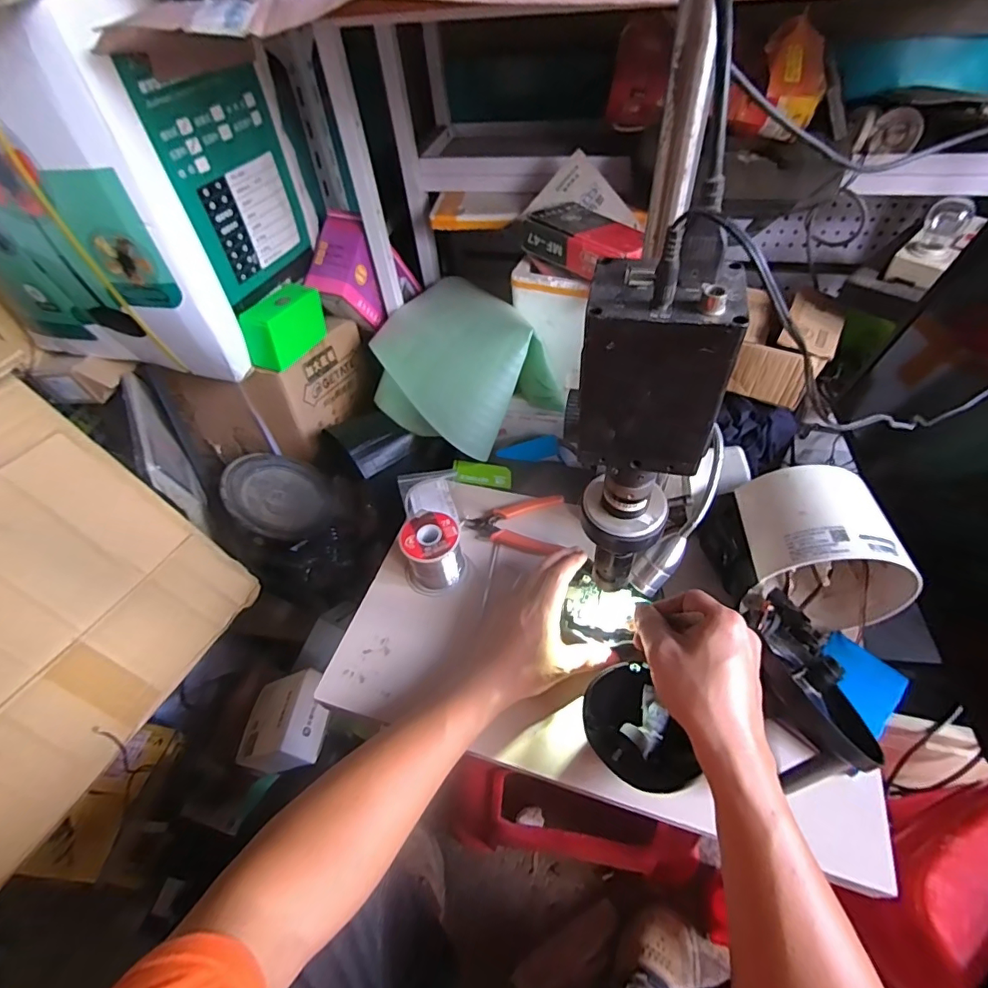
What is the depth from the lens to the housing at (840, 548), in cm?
46.7
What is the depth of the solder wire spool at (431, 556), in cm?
55.0
